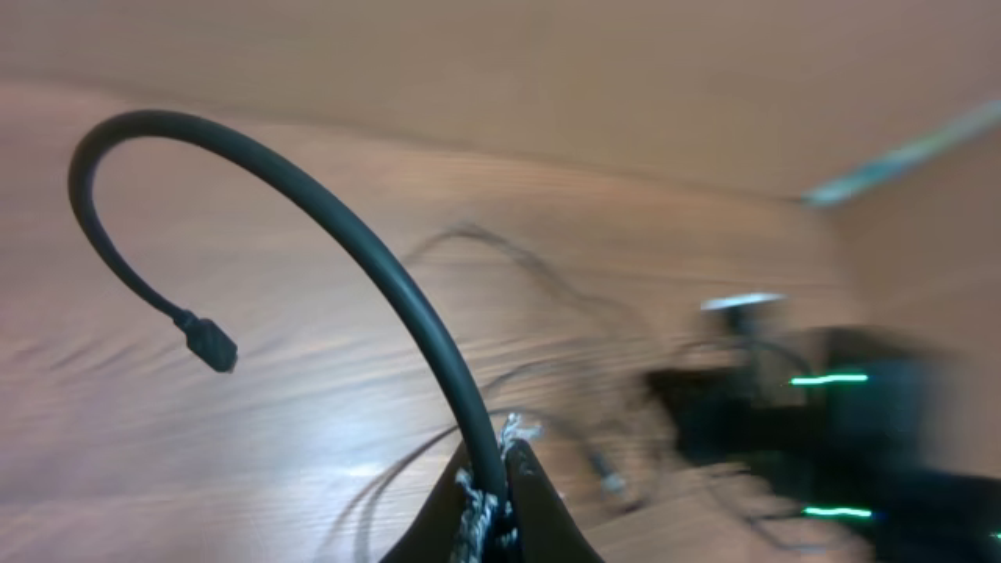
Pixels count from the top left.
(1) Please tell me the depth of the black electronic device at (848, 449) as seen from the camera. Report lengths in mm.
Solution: 288
